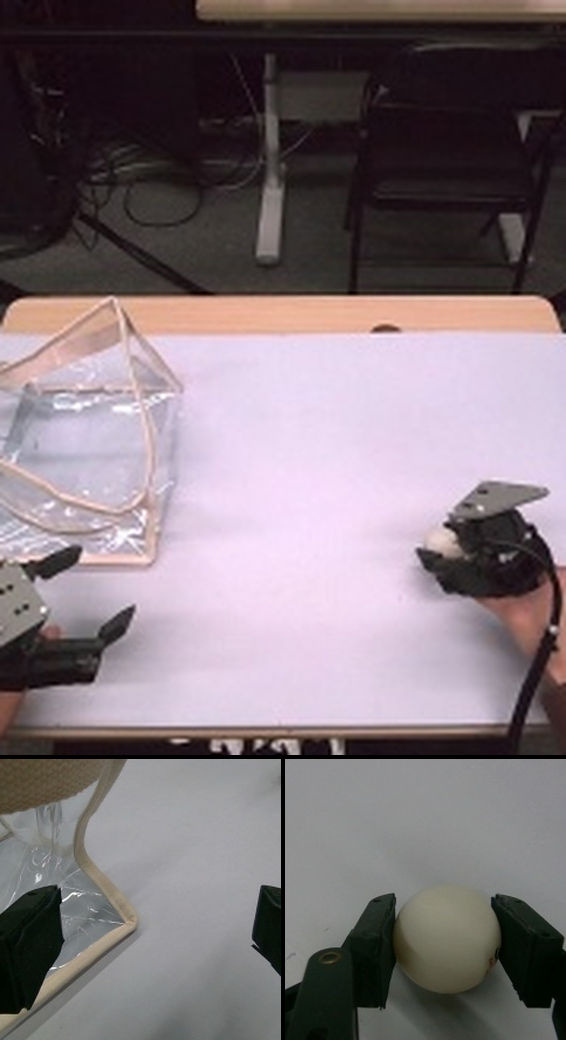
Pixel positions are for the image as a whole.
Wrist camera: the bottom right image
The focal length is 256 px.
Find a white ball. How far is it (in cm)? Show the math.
Location: (447, 938)
Edge pixels: (447, 884), (447, 993)
Span in the image = 993 − 884 = 109 px
Real span ≈ 3.6 cm
Depth = focal length × real span / span in the image = 256 × 3.6 / 109 = 8.5 cm
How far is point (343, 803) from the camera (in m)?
0.147
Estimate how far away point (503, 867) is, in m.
0.133
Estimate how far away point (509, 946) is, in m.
0.084
